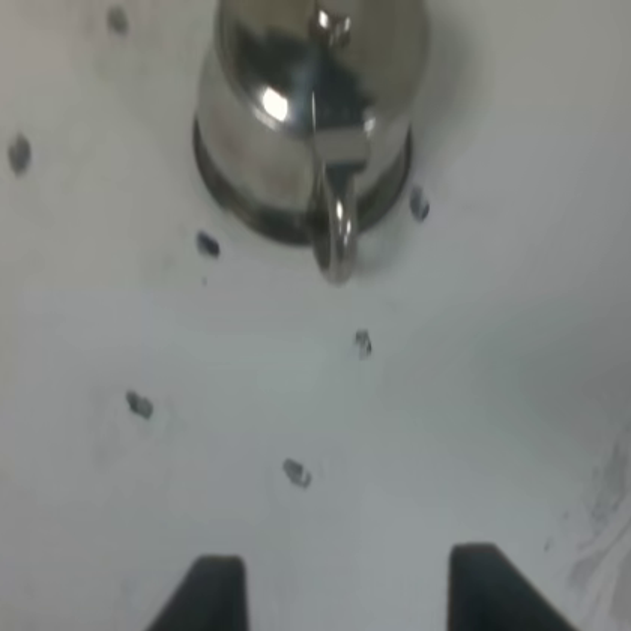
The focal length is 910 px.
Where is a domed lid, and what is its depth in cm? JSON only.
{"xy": [295, 56], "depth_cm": 29.7}
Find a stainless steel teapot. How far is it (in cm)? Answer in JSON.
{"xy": [308, 83], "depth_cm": 29.8}
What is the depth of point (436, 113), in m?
0.409
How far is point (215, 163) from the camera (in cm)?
36.4
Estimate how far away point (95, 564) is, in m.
0.361
